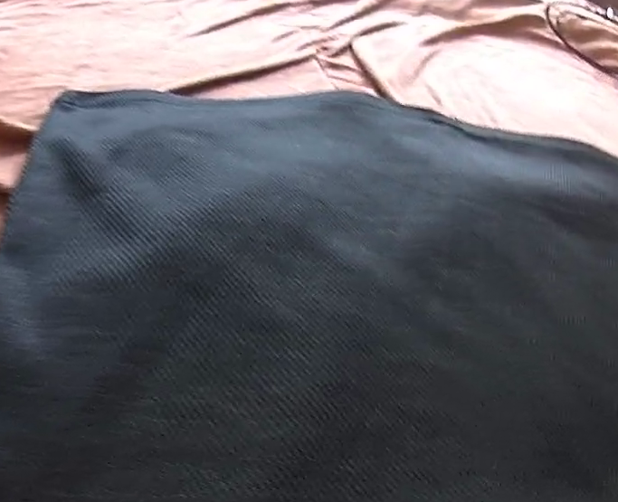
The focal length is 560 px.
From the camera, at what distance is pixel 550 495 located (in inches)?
5.16

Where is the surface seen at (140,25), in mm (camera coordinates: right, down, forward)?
(-123, -185, 399)

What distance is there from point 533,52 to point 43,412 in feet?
1.874

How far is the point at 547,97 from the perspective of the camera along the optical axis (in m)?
0.426

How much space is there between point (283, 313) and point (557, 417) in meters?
0.090

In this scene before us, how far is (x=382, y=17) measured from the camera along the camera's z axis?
1.597 ft

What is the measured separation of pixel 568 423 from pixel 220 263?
120 millimetres

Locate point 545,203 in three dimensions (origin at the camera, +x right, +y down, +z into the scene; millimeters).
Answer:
(112, -29, 250)

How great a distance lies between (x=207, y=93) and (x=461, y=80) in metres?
0.199

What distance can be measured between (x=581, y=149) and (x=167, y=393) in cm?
29.4

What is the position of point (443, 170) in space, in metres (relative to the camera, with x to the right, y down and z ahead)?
(0.062, -0.040, 0.253)

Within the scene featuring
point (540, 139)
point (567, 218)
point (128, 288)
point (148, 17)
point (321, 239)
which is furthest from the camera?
point (148, 17)

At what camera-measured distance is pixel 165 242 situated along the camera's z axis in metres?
0.181

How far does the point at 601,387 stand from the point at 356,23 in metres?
0.380

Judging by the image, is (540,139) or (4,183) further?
(540,139)

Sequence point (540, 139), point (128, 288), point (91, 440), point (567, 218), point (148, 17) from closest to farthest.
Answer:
point (91, 440) → point (128, 288) → point (567, 218) → point (540, 139) → point (148, 17)

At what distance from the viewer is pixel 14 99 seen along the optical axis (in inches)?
10.77

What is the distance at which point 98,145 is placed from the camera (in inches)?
8.69

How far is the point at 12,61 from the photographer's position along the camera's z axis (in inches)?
12.78

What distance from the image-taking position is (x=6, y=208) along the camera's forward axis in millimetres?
194

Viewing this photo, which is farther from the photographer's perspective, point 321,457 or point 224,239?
point 224,239

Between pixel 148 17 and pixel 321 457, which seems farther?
pixel 148 17

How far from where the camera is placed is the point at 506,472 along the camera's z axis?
0.134 metres
